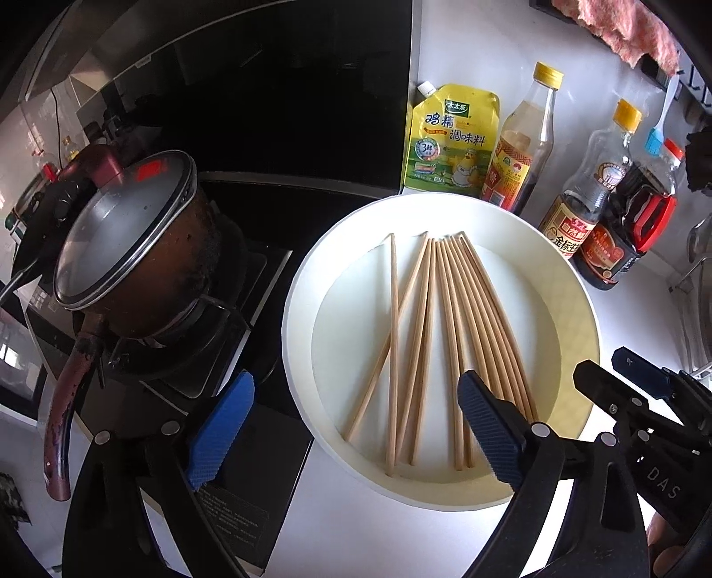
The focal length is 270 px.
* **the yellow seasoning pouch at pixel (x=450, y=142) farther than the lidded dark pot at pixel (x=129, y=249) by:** 19.1 cm
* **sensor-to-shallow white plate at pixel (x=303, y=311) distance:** 23.0 cm
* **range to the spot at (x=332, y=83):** 25.6 cm
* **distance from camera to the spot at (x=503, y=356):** 23.2 cm
